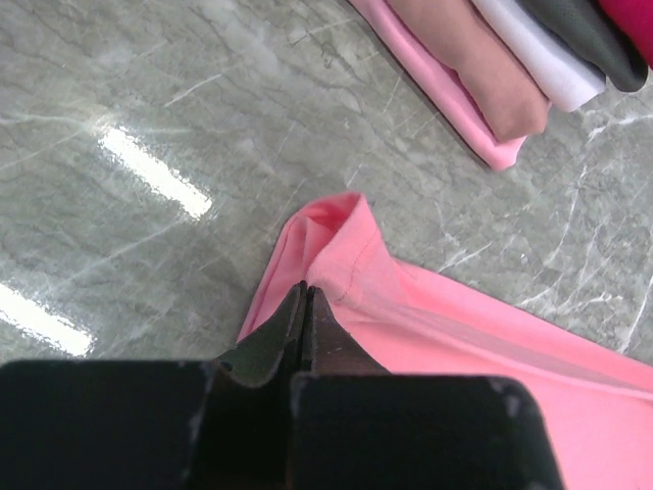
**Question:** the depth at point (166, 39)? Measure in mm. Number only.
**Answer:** 180

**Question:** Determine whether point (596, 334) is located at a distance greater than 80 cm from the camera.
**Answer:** nope

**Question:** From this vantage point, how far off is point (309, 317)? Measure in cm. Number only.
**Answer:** 10.9

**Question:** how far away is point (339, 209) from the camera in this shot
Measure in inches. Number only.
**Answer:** 8.3

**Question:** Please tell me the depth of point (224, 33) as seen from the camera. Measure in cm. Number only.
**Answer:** 19.0

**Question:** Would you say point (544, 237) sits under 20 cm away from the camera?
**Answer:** nope

